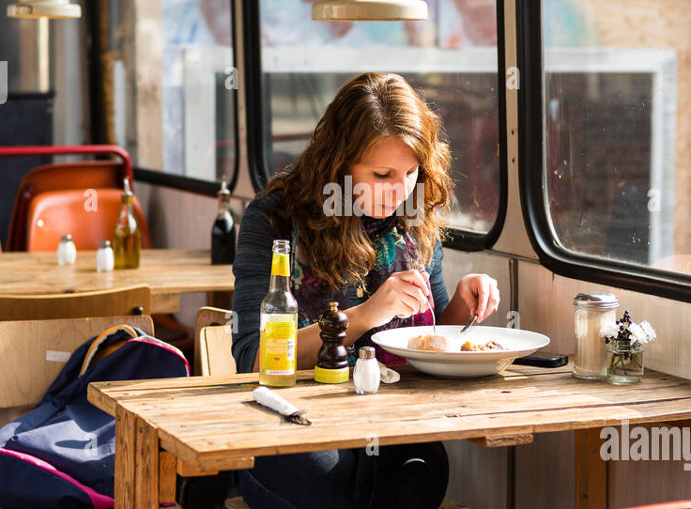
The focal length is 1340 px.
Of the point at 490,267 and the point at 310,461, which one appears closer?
the point at 310,461

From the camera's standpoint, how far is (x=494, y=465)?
151 inches

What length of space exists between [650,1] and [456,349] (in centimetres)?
152

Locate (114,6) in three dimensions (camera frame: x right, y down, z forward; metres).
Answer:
(-1.12, -1.20, 6.52)

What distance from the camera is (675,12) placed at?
383 centimetres

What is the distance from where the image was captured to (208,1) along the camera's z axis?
5.90m

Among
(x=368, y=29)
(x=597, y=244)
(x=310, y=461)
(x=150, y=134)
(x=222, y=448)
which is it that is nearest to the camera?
(x=222, y=448)

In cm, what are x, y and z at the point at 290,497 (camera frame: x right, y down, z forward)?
(-12, 52, 290)

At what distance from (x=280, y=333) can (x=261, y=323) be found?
109 millimetres

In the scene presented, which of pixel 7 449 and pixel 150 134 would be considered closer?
pixel 7 449

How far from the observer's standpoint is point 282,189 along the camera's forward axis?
3126 mm

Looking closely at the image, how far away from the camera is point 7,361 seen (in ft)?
11.0

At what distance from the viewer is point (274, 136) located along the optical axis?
213 inches

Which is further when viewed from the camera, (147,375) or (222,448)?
(147,375)

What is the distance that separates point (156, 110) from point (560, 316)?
328cm

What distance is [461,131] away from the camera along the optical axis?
164 inches

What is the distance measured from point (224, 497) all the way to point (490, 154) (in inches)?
62.9

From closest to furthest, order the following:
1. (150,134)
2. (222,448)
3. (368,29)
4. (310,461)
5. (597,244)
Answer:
(222,448) < (310,461) < (597,244) < (368,29) < (150,134)

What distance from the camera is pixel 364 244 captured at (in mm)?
3097

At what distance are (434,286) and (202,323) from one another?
25.4 inches

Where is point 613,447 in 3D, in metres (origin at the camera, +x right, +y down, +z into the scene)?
(0.64, 0.46, 3.17)

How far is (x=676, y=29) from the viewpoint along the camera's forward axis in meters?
3.82

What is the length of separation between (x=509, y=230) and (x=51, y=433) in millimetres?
1407
